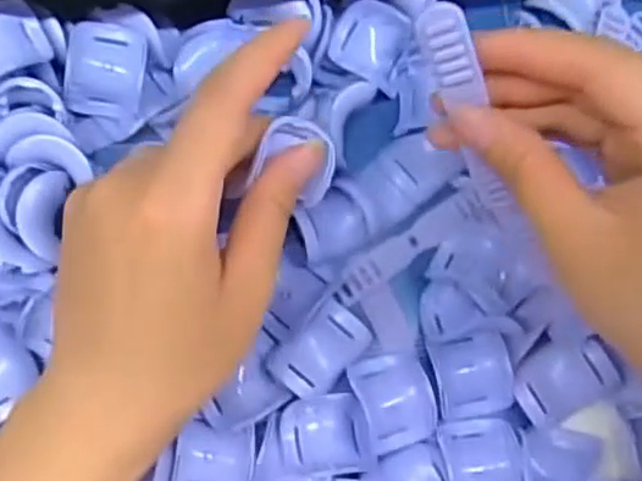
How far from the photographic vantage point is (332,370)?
318mm

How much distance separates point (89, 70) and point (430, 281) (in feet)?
0.546

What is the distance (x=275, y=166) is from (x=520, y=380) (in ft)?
0.463

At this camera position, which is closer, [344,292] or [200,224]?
[200,224]

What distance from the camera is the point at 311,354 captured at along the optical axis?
0.318m

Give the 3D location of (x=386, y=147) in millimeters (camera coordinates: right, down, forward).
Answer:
(27, -40, 337)

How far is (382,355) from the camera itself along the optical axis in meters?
0.325

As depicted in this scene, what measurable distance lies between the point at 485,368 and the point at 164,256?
0.162m

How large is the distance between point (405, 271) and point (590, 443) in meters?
0.101

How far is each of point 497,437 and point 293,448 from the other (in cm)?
8.3

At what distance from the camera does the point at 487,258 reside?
335mm

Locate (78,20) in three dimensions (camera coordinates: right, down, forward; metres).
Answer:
(-0.100, -0.090, 0.310)

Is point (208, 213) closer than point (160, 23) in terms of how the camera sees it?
Yes

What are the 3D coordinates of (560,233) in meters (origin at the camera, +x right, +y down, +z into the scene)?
(0.073, -0.002, 0.247)

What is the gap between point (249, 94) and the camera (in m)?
0.233

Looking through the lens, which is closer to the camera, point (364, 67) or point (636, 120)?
point (636, 120)

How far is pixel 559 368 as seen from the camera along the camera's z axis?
12.67 inches

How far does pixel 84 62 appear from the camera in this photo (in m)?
0.310

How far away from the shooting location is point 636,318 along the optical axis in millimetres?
240

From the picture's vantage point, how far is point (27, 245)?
0.953 feet

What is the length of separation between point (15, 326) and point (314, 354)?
121mm
